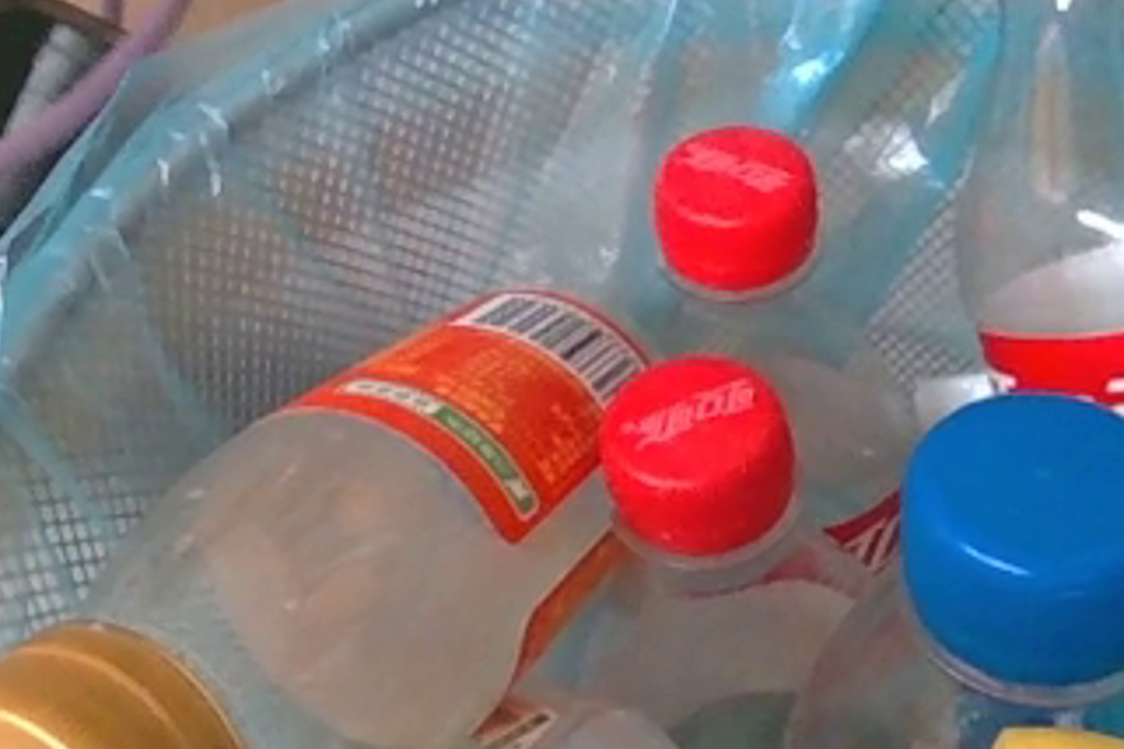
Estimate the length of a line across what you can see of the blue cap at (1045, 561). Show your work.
True size ≈ 3.3 cm
Opposite edges: (1045, 393), (1045, 684)
Size in the image = 684 - 393 = 291 px
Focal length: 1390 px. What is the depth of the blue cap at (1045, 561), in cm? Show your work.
Distance from the camera = focal length · true size / size in the image = 1390 · 3.3 / 291 = 15.8 cm
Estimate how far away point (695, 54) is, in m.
0.270
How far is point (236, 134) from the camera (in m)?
0.244
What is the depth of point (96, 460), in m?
0.216
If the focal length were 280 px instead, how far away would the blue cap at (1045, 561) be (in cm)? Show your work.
Distance from the camera = focal length · true size / size in the image = 280 · 3.3 / 291 = 3.2 cm
